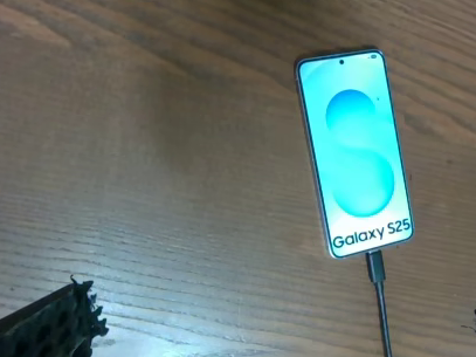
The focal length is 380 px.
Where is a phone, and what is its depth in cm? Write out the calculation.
Location: (343, 77)
Opposite edges: (338, 53), (372, 249)
Size in the image = √((372 - 338)² + (249 - 53)²) = 199 px
Actual size ≈ 14.5 cm
Depth = focal length × actual size / size in the image = 380 × 14.5 / 199 = 27.7 cm
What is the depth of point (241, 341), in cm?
26.8
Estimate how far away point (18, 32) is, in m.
0.23
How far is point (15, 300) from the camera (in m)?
0.23
